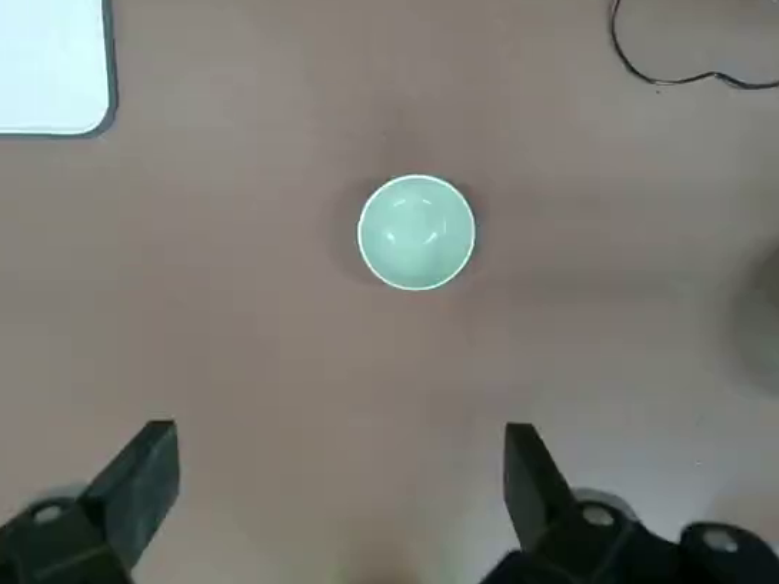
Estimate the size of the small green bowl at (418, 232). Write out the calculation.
True size ≈ 12.4 cm
Opposite edges: (358, 232), (476, 232)
Size in the image = 476 - 358 = 118 px
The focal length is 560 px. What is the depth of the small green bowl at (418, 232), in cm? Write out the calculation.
Distance = focal length * true size / size in the image = 560 * 12.4 / 118 = 58.8 cm
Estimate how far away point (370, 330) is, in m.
0.647
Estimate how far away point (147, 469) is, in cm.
12.2
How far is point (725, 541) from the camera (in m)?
0.088
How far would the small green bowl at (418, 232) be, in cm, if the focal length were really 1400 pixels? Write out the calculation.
Distance = focal length * true size / size in the image = 1400 * 12.4 / 118 = 147.1 cm
